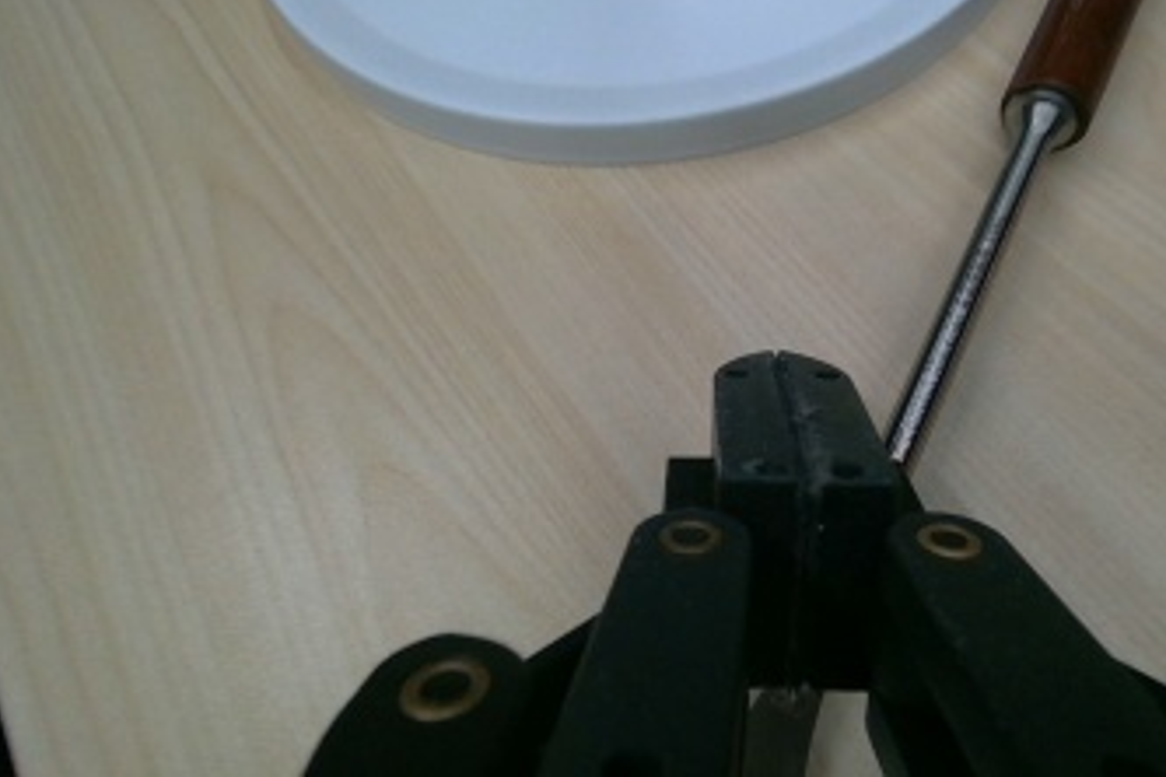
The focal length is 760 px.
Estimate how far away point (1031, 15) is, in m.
0.177
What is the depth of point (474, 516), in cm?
13.5
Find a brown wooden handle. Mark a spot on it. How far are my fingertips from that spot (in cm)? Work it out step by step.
Where the fingertips would meet: at (759, 401), depth ≈ 11.2 cm
Brown wooden handle: at (1069, 57), depth ≈ 15.1 cm
Ahead = object depth − fingertip depth = 15.1 − 11.2 = 3.9 cm
Right of the fingertips ≈ 6.5 cm
Down from the fingertips ≈ -6.6 cm
Straight-line distance = √(ahead² + right² + down²) = √(3.9² + 6.5² + (-6.6)²) = 10.1 cm
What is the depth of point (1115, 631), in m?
0.121
